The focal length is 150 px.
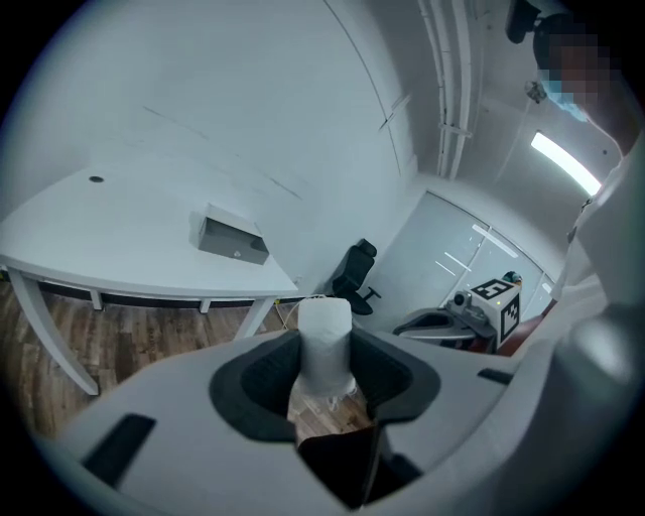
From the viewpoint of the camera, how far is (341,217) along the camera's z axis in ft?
4.470

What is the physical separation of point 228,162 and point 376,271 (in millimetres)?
2013

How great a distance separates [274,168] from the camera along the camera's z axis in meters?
0.735

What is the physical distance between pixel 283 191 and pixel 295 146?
0.272m

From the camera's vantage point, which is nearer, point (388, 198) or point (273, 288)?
point (273, 288)

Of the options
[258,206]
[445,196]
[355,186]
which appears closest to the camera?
[258,206]

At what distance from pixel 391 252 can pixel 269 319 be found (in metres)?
1.710

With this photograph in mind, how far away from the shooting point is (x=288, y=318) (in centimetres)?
145.0

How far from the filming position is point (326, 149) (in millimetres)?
849

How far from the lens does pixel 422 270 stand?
1721 millimetres

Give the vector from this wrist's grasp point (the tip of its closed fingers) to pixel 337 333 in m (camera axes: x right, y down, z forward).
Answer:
(0.001, -0.002, -0.014)

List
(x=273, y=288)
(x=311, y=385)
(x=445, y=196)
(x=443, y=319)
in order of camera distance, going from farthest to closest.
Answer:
(x=445, y=196) > (x=273, y=288) > (x=443, y=319) > (x=311, y=385)

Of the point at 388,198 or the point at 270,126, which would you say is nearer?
the point at 270,126

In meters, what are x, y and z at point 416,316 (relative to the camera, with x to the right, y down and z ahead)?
(0.144, 0.092, 0.203)

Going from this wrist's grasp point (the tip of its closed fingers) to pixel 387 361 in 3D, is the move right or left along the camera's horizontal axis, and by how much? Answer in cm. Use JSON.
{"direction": "right", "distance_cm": 2.2}

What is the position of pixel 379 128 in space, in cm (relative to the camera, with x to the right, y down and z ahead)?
(46.1, -106.4, 98.1)

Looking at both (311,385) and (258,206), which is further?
(258,206)

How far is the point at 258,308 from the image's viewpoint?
0.519m

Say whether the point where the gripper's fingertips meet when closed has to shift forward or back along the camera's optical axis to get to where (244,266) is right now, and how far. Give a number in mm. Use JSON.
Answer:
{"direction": "forward", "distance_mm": 339}

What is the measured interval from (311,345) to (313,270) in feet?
4.960

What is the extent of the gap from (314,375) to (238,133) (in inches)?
33.49

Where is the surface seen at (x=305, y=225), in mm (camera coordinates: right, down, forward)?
(-134, -249, 1144)

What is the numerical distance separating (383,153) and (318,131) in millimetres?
779

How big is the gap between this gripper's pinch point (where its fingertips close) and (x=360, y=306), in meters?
1.724

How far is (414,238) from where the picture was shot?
1824mm

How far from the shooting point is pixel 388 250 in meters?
2.000

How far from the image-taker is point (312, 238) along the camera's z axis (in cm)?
128.5
